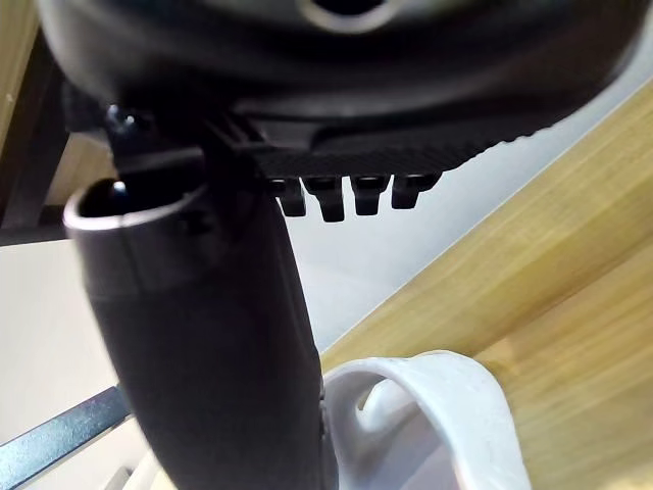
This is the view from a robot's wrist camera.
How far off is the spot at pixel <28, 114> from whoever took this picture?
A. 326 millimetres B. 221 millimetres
B
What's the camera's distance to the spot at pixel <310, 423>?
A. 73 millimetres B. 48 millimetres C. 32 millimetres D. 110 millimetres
A
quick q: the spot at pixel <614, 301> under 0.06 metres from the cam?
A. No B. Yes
A
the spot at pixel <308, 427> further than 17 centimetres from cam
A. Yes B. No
B
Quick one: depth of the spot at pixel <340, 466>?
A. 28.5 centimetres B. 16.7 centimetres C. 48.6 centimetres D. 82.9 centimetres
B
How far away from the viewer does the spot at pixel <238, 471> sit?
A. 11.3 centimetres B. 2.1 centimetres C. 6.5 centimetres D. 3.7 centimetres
C
